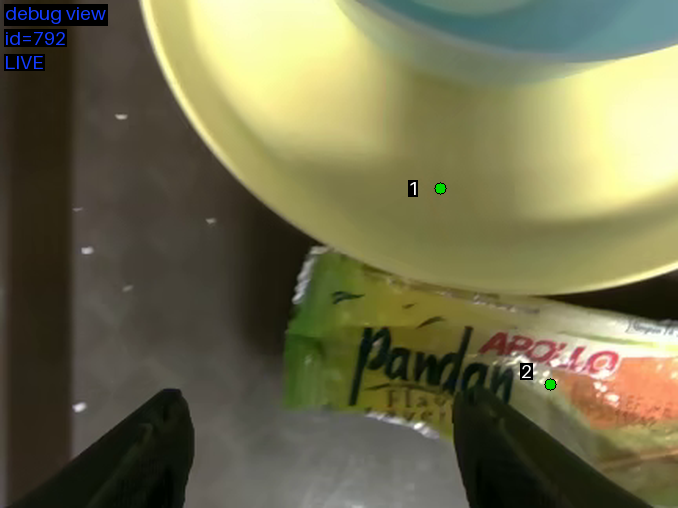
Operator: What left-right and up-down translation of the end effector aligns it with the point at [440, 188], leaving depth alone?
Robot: right by 3.3 cm, then up by 2.4 cm
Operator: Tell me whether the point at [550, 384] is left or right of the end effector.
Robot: right
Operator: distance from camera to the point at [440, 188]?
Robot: 13.4 cm
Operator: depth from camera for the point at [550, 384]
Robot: 12.9 cm
